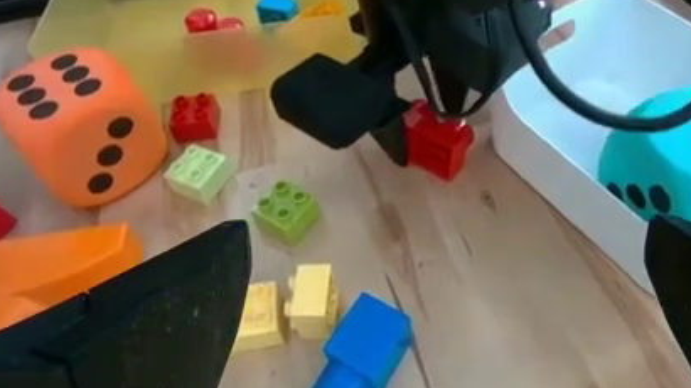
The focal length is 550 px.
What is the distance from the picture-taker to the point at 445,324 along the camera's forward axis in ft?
1.058

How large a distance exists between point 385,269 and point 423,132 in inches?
3.79

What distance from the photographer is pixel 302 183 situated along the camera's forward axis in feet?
1.319

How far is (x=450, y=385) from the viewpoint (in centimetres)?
30.2

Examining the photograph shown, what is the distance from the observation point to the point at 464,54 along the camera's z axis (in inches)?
11.36

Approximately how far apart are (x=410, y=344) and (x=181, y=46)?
275mm

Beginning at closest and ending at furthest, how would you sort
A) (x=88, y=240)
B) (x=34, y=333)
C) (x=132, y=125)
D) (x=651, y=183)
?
(x=34, y=333) → (x=651, y=183) → (x=88, y=240) → (x=132, y=125)

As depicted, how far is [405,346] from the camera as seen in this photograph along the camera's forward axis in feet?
1.000

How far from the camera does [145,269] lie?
0.287ft

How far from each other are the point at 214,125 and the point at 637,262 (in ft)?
1.037

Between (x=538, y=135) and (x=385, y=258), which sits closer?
(x=538, y=135)

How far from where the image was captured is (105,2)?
553 millimetres

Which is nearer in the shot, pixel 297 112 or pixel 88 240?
pixel 297 112

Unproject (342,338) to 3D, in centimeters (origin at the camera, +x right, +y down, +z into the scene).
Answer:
(0.0, 7.4, 29.4)

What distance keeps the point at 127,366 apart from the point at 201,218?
0.330m

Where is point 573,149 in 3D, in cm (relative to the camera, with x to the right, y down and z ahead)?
(16.7, -3.2, 38.4)

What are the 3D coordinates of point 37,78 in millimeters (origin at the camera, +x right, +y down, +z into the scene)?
(-201, -77, 380)

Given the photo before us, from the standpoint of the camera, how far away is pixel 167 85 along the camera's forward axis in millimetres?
453

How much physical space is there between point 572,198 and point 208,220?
24.3 cm

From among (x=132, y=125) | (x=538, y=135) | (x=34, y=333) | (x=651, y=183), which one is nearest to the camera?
(x=34, y=333)

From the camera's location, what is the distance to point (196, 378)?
3.55 inches

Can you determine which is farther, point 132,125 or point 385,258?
point 132,125

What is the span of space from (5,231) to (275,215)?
0.192m
